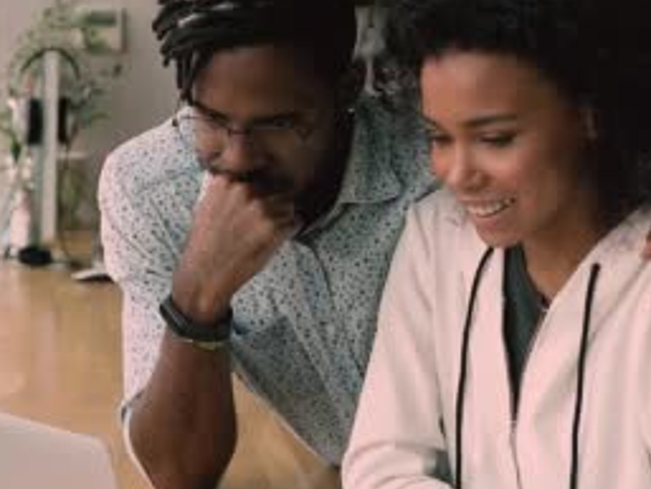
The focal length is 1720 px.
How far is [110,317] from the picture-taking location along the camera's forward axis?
122 inches

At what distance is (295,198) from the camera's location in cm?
165

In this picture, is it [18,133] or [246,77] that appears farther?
[18,133]

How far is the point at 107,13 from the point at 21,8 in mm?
224

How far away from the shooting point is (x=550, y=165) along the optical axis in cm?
131

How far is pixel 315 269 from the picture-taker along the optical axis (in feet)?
5.73

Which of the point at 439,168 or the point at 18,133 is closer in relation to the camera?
the point at 439,168

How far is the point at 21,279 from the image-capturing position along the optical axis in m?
3.64

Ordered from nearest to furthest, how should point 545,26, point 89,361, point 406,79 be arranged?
point 545,26 → point 406,79 → point 89,361

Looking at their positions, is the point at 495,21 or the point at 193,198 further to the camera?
the point at 193,198

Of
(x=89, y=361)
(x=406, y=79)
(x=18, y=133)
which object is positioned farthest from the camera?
(x=18, y=133)

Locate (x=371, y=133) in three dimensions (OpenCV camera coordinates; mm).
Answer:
(45, -111, 1713)

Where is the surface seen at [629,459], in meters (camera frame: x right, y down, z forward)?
(0.22, 0.16, 1.27)

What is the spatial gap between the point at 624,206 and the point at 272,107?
328 mm

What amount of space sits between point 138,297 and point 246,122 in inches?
13.5

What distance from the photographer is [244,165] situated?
1.57 metres

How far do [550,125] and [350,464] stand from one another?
35 centimetres

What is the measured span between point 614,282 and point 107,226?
0.67 m

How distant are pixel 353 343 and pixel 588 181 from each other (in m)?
0.46

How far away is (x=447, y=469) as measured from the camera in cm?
146

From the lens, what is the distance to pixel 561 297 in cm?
132

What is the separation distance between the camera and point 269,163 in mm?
1582

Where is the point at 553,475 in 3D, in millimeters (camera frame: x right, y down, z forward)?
(173, 175, 1308)
